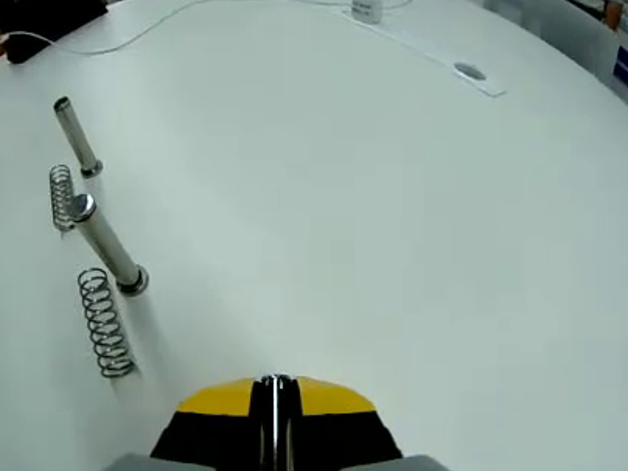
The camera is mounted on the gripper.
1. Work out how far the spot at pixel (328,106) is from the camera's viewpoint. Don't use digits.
two hundred thirty-eight millimetres
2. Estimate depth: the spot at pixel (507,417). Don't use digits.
one hundred sixteen millimetres
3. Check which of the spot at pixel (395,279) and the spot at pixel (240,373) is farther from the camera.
the spot at pixel (395,279)
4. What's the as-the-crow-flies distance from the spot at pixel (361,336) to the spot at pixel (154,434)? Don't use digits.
ninety-six millimetres
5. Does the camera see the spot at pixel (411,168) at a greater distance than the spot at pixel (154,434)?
yes
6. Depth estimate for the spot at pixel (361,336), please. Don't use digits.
one hundred thirty-seven millimetres
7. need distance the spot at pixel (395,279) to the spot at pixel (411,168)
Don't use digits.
eighty-four millimetres
